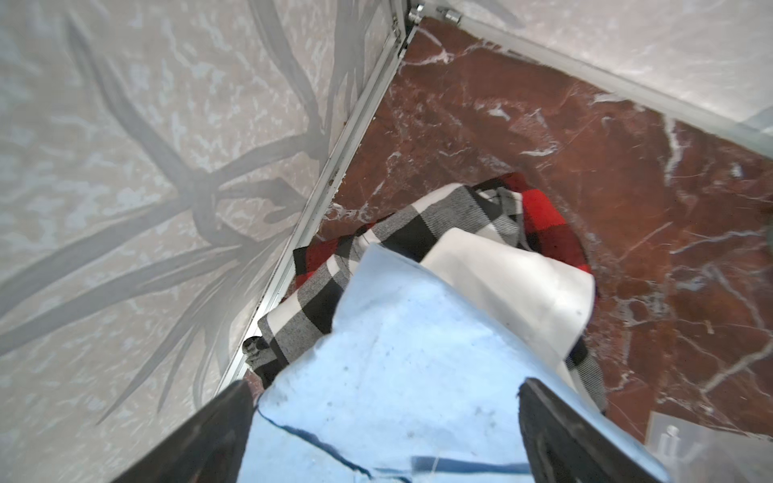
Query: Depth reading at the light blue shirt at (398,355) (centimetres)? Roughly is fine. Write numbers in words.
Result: fourteen centimetres
